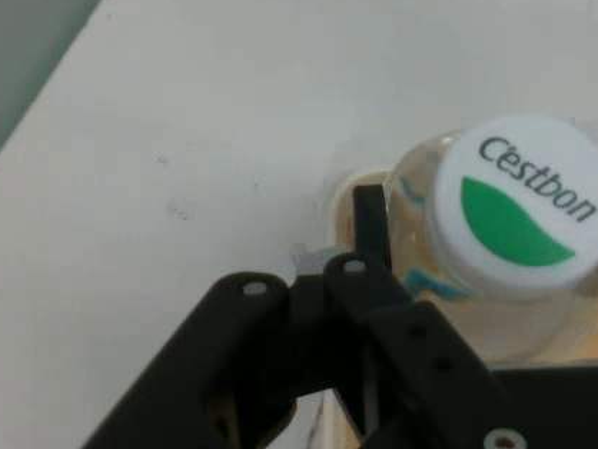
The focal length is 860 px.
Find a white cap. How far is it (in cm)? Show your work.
Pixel: (522, 208)
Opposite edges: (522, 116), (522, 299)
Span in the image = 299 - 116 = 183 px
Real span ~ 3.6 cm
Distance from the camera = focal length * real span / span in the image = 860 * 3.6 / 183 = 16.9 cm
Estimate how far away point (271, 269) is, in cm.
35.7
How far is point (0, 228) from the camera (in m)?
0.376
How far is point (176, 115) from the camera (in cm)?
39.2
